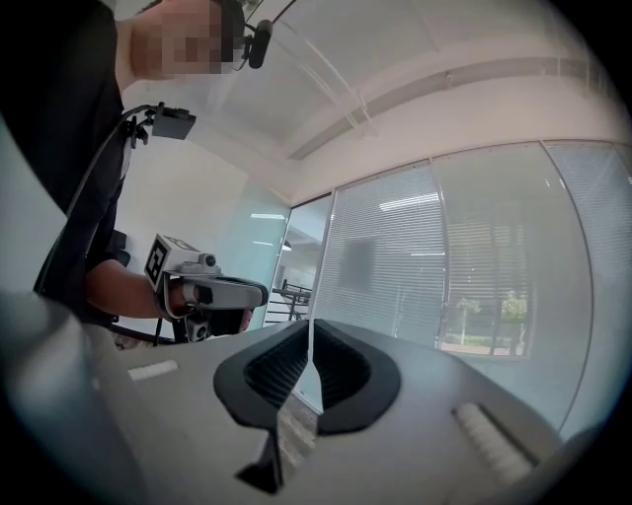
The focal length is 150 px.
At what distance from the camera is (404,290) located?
0.88 m

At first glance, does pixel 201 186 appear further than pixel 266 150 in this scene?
No

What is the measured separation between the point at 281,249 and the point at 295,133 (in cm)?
183.7

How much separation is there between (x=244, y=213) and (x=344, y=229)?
4.014ft

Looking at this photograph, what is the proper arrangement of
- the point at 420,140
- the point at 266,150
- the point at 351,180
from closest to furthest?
the point at 420,140, the point at 351,180, the point at 266,150

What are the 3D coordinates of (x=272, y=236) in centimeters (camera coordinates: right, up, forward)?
(-57.2, 16.1, 204.6)

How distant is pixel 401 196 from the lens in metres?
1.09

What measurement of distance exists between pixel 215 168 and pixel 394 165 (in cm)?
192.6

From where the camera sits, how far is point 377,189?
128.0 centimetres

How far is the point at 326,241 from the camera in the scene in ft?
5.03

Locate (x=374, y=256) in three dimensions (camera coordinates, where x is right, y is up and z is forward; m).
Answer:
(0.479, -0.072, 1.110)

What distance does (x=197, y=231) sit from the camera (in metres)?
1.36

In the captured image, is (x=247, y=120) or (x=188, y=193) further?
(x=247, y=120)

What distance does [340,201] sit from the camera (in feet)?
5.20

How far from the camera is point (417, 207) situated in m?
0.96

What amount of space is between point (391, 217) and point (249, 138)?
2429mm

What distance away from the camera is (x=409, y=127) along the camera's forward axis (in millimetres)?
1157

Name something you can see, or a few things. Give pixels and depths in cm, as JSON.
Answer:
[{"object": "blinds", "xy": [396, 277], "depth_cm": 94.2}]
